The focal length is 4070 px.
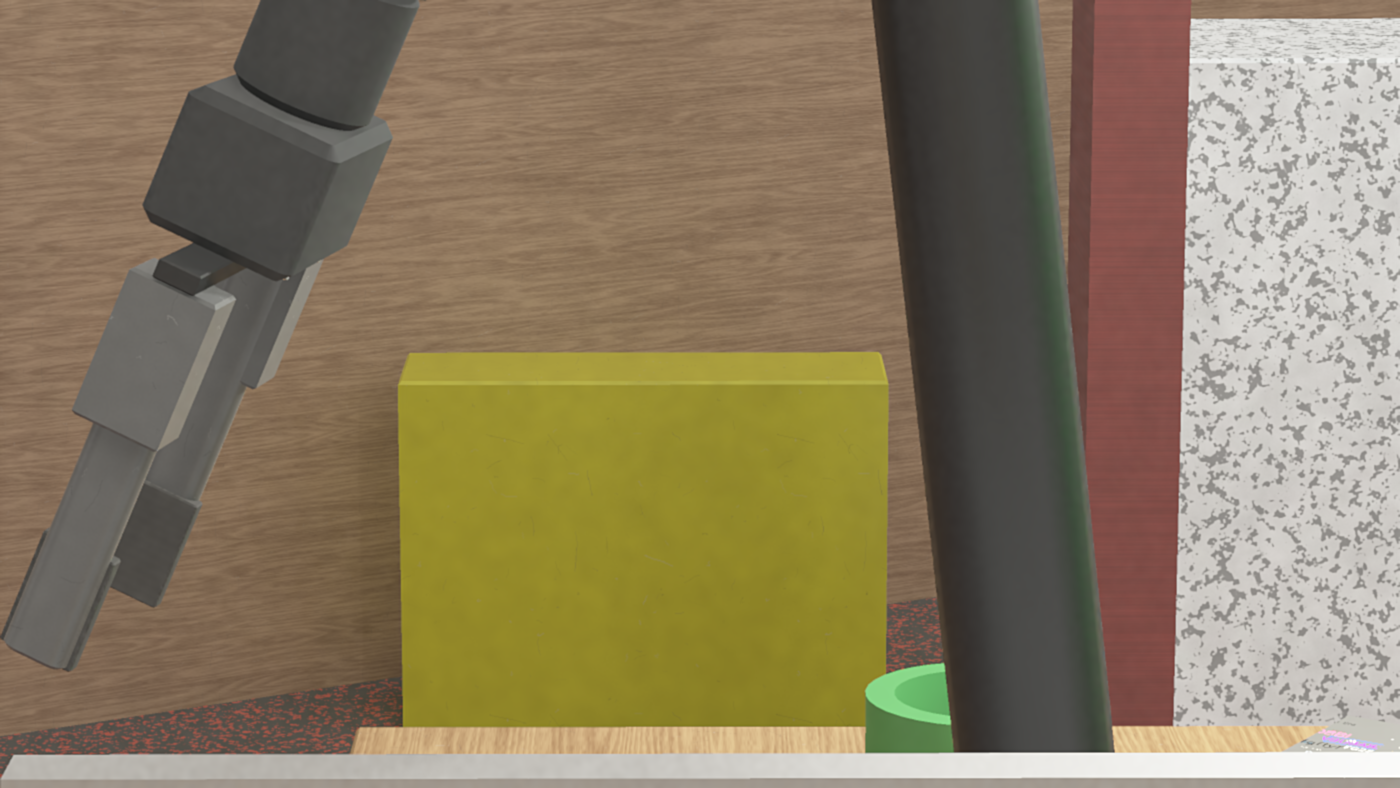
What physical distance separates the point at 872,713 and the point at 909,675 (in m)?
0.05

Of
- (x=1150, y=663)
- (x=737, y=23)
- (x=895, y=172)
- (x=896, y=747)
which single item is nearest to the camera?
(x=895, y=172)

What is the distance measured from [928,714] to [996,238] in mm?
675

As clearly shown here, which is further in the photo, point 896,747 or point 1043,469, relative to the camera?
point 896,747

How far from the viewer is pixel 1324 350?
13.040 ft

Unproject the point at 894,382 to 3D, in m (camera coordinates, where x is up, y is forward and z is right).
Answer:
(0.016, 5.556, 0.265)

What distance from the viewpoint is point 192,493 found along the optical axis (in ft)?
3.96

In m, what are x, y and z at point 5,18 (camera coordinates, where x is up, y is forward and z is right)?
(0.446, 4.836, -0.825)

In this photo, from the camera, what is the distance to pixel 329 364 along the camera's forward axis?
16.828 feet

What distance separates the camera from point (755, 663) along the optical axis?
5.00 metres

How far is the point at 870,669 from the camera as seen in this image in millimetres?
5000

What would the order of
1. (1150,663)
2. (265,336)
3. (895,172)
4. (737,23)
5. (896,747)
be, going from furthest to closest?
(737,23)
(1150,663)
(896,747)
(265,336)
(895,172)

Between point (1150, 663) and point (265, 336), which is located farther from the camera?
point (1150, 663)

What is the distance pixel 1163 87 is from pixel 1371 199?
93.6 cm

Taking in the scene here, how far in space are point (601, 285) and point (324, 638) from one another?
0.58 meters

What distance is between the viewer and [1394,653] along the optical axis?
403.8 cm

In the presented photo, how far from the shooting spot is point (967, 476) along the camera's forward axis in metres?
1.11

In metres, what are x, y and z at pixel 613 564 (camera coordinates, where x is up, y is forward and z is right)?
(-0.208, 4.971, -0.106)

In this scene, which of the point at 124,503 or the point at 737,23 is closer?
the point at 124,503

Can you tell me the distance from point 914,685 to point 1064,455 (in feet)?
2.29

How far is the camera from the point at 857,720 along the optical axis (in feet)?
16.45

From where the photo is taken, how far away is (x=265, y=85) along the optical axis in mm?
1120

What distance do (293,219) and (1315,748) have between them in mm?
817
